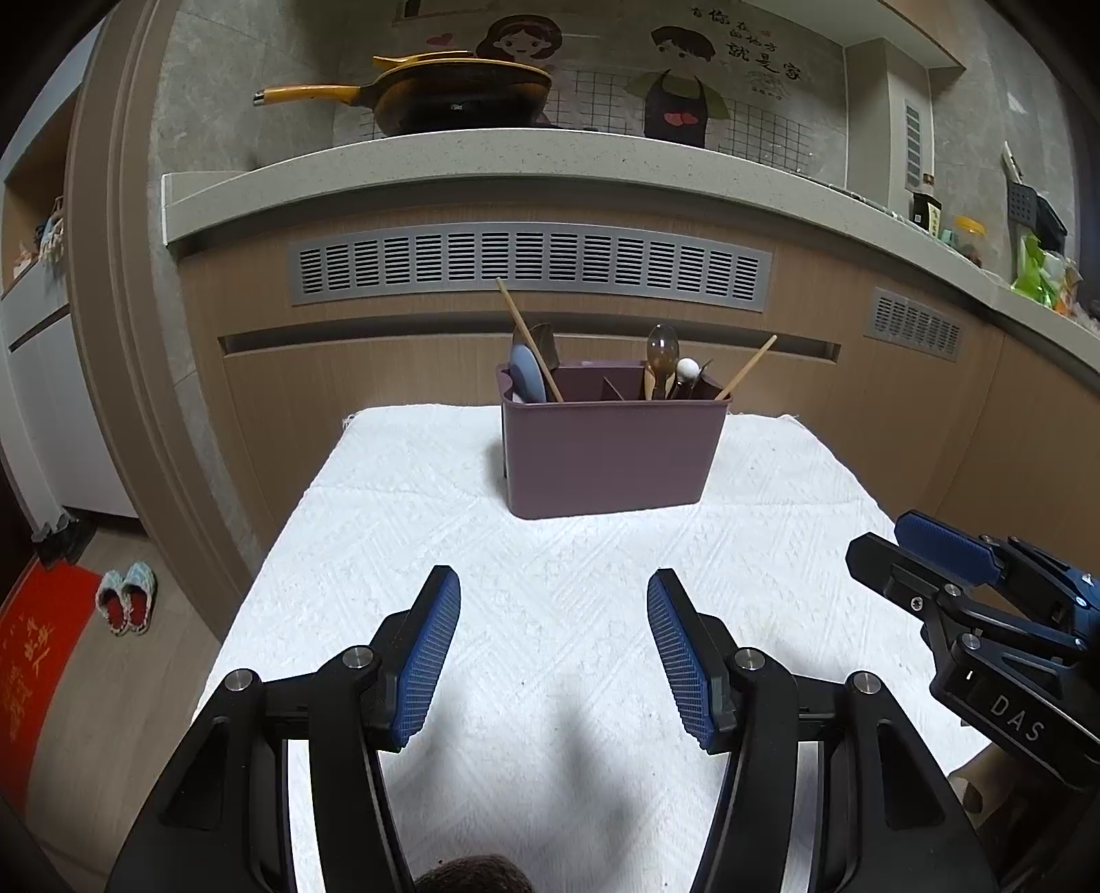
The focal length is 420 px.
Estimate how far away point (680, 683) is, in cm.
8.5
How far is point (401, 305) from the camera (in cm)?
44.0
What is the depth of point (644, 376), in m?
0.367
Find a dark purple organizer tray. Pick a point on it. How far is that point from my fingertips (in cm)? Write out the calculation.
Where the fingertips would meet: at (550, 574), depth: about 13.1 cm
Dark purple organizer tray: at (586, 454), depth: about 31.7 cm
Forward = object depth - fingertip depth = 31.7 - 13.1 = 18.6 cm
Right of the fingertips: about 2.6 cm
Down from the fingertips: about -4.2 cm
Straight-line distance = sqrt(forward^2 + right^2 + down^2) = sqrt(18.6^2 + 2.6^2 + (-4.2)^2) = 19.2 cm
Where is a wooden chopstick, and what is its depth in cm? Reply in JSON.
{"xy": [727, 395], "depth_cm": 32.7}
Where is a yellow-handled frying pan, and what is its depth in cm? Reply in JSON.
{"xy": [482, 104], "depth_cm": 45.6}
